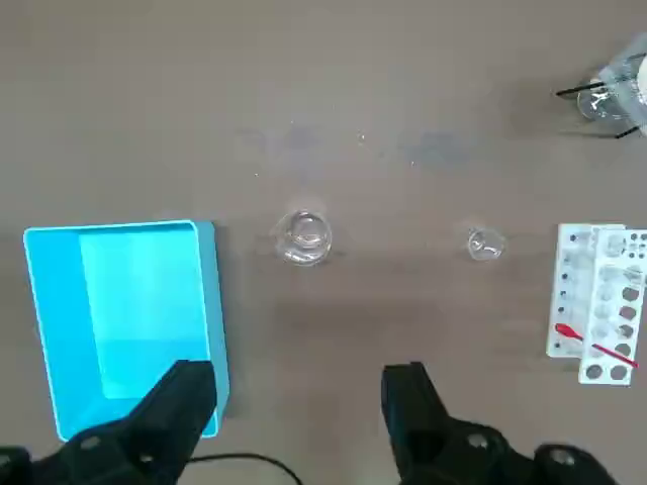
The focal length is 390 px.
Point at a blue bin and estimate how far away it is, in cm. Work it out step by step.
Pixel: (207, 303)
Edge pixels: (40, 340), (223, 322)
Apparent size = √((223 − 40)² + (340 − 322)²) = 184 px
Actual size ≈ 26.6 cm
Distance from the camera = focal length × actual size ÷ apparent size = 390 × 26.6 ÷ 184 = 56.4 cm
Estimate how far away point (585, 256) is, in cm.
59.8
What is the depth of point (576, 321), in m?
0.620
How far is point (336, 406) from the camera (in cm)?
67.3
